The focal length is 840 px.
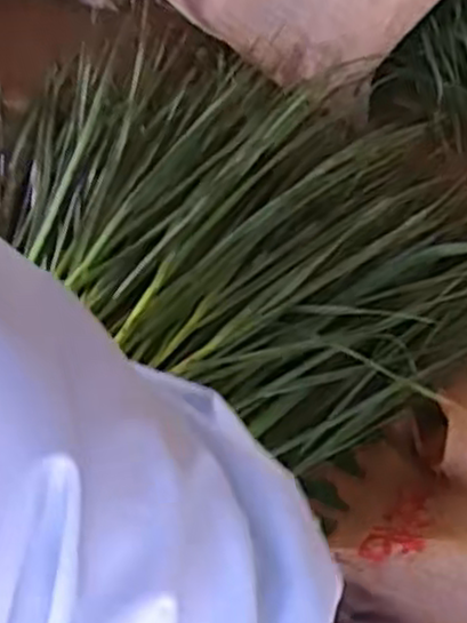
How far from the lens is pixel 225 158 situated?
0.861m

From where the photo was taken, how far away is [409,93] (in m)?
1.152

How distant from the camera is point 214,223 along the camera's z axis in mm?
815

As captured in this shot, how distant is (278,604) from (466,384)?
2.385 ft

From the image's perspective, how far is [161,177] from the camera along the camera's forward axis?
84.8 centimetres

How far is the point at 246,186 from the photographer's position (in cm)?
84.1

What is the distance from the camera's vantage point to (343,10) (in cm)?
111.0

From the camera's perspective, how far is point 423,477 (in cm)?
88.8

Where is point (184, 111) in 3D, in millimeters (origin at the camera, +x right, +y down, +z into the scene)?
(-55, -215, 958)

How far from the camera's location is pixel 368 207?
2.967ft

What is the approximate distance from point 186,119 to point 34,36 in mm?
385

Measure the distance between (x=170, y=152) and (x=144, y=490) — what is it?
72.5cm

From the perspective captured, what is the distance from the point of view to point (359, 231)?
0.882m

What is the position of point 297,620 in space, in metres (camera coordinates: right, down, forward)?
(0.015, 0.074, 0.194)

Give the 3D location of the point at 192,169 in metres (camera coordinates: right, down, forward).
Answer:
(-0.042, -0.136, 0.856)

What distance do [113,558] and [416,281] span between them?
29.12 inches

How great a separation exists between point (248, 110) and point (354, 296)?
0.262 meters

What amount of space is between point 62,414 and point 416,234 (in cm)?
78.2
